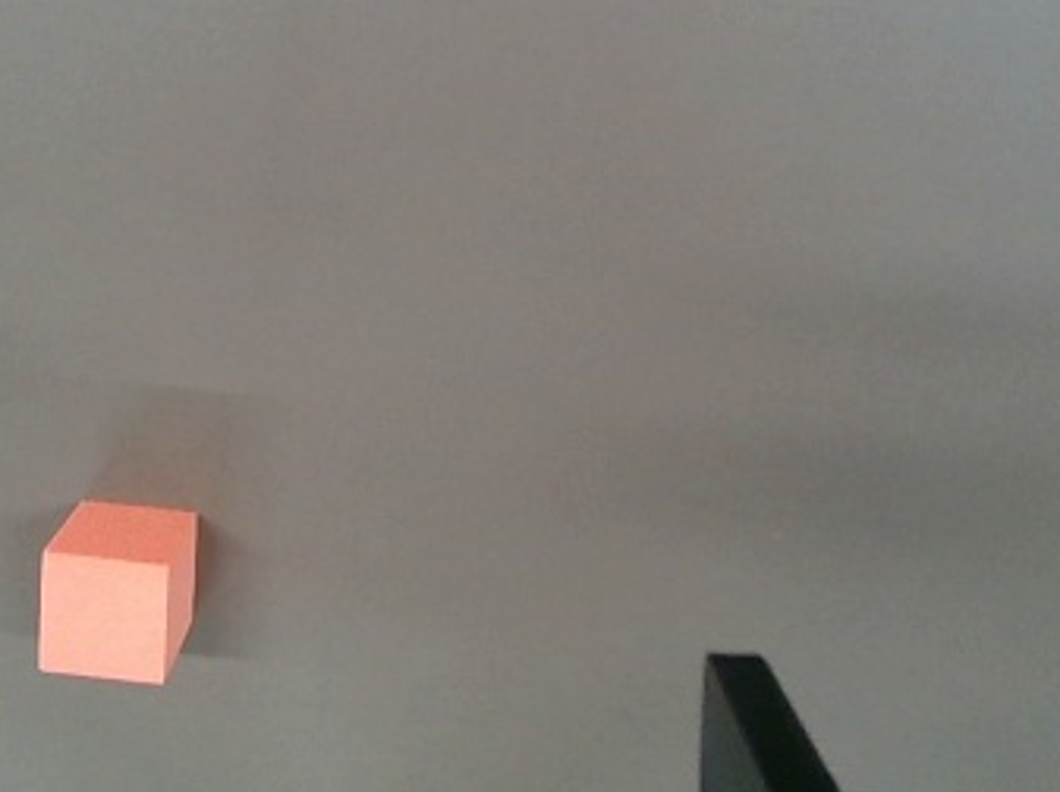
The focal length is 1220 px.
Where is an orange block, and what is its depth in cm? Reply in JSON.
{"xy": [117, 589], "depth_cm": 56.7}
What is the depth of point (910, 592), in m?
0.62
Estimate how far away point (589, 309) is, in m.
0.59
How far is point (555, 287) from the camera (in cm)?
58.8
